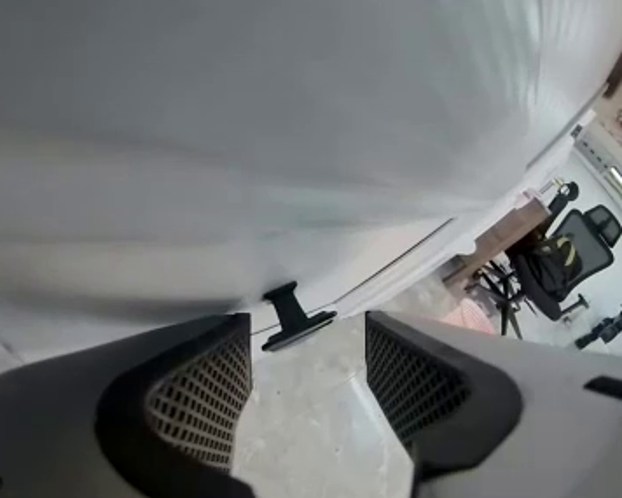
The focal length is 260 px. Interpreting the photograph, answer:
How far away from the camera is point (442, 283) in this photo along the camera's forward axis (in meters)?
1.631

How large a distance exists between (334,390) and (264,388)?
8.78 inches

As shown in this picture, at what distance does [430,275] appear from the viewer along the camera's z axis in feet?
5.179

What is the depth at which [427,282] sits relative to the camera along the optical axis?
1506 millimetres

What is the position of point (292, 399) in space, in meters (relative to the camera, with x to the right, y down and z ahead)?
(-0.046, 0.389, 0.663)

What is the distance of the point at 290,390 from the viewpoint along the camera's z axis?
67.6 cm

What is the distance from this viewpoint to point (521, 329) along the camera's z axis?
216.9 cm

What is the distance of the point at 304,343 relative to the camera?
789mm

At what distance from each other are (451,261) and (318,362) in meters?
1.242

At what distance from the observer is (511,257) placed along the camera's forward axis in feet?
5.321

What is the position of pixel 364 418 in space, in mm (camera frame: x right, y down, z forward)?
(155, 511, 750)

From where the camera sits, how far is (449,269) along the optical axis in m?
1.629

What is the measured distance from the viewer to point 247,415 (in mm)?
576

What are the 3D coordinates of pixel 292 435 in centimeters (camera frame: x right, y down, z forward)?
(-4.3, 45.9, 60.6)
